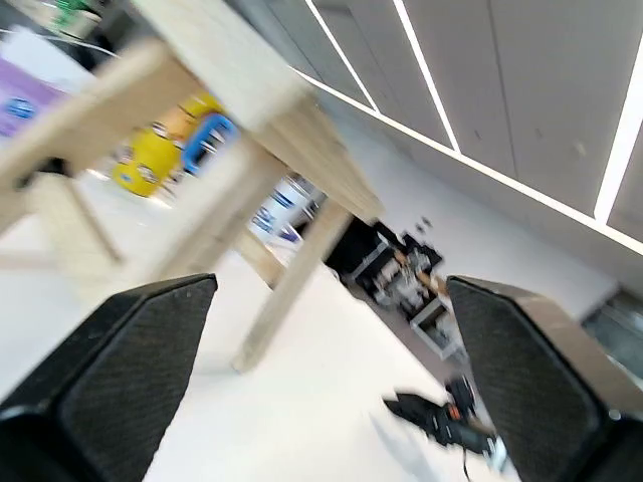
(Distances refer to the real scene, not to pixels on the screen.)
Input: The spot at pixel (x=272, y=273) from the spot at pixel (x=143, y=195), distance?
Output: Close to 32.0 cm.
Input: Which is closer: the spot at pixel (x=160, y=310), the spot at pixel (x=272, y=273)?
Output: Pretty sure it's the spot at pixel (x=160, y=310).
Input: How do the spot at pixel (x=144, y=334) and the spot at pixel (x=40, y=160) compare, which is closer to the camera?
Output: The nearer one is the spot at pixel (x=144, y=334).
